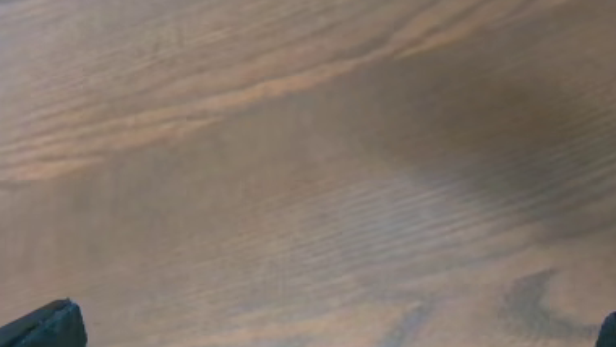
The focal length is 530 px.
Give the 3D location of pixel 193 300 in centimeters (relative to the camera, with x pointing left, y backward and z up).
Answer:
(7.8, -37.0, -8.7)

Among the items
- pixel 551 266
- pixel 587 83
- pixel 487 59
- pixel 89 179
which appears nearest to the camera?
pixel 551 266

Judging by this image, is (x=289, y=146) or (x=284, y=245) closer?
(x=284, y=245)

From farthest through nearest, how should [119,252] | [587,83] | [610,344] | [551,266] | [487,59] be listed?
[119,252] → [487,59] → [587,83] → [551,266] → [610,344]

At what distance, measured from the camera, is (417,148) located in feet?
1.196

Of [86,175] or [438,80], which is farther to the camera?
[86,175]

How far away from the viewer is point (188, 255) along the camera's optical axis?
1.260 feet

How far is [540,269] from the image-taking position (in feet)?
1.028

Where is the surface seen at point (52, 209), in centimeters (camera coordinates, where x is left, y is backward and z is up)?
(20.4, -43.3, -2.9)

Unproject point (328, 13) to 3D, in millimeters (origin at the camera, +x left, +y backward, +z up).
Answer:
(-17, -429, 132)

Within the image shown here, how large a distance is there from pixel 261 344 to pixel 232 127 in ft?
0.540

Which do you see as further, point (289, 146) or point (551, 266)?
point (289, 146)

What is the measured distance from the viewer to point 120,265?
39.6 centimetres

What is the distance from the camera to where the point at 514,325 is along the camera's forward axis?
0.307 meters

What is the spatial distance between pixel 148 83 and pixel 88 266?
0.157 m

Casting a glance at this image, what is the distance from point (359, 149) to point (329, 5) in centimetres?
13.5

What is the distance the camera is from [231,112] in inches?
16.52

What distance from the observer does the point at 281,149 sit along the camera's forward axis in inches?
15.53

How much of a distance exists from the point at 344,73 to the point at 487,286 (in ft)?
0.615

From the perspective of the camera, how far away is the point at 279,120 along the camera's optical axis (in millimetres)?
404

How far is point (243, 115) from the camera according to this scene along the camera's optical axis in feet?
1.361

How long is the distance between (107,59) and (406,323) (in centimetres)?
34.5

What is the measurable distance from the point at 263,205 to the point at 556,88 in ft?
0.725
